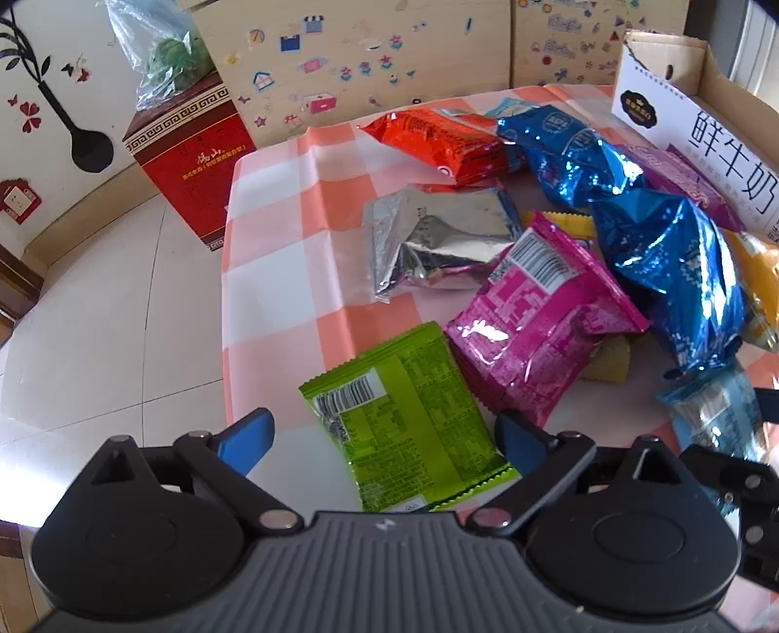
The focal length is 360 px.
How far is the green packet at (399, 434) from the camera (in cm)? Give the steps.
Physical span ≈ 5.9 cm
Opposite edges: (346, 463), (473, 396)
Apparent span = sqrt((473 - 346)^2 + (463 - 396)^2) = 144 px
Distance = focal length * physical span / apparent span = 360 * 5.9 / 144 = 14.8 cm
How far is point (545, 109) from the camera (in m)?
0.167
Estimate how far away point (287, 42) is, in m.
0.223
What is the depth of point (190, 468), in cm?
7.6
